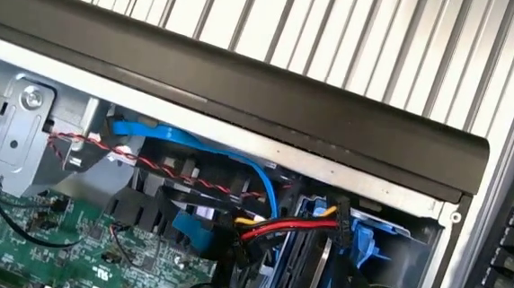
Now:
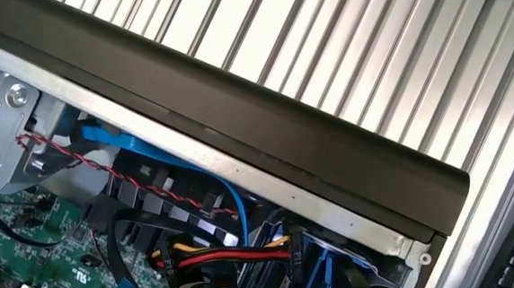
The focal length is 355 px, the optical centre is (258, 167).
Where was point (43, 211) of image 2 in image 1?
[57, 213]
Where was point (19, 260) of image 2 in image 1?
[36, 263]
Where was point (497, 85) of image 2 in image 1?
[486, 61]
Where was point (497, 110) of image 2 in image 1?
[487, 84]
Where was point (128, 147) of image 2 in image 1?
[166, 137]
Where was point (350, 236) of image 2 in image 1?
[386, 202]
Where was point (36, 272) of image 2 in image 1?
[55, 273]
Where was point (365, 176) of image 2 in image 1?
[396, 147]
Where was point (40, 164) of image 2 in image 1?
[78, 161]
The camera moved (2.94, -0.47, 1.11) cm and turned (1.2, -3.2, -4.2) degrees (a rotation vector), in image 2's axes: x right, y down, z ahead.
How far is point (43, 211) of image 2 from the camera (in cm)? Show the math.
Match in image 1: (57, 213)
Lens distortion: small
Corrected for the turn = (57, 213) rotated by (-1.2, 3.2, 4.2) degrees = (79, 205)
Disparity in x = 79 - 43 = 36 px
Pixels from centre = 79 - 258 = -179 px
Depth = (focal length * move right - pixels from centre * move ahead) / disparity = (355 * 2.94 - (-179) * 1.11) / 36 = (1043.7 - (-198.69)) / 36 = 1242.39 / 36 = 34.5 cm
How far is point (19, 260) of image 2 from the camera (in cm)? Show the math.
Match in image 1: (36, 263)
Lens distortion: small
Corrected for the turn = (36, 263) rotated by (-1.2, 3.2, 4.2) degrees = (55, 252)
Disparity in x = 55 - 19 = 36 px
Pixels from centre = 55 - 258 = -203 px
Depth = (focal length * move right - pixels from centre * move ahead) / disparity = (355 * 2.94 - (-203) * 1.11) / 36 = (1043.7 - (-225.33)) / 36 = 1269.03 / 36 = 35.3 cm
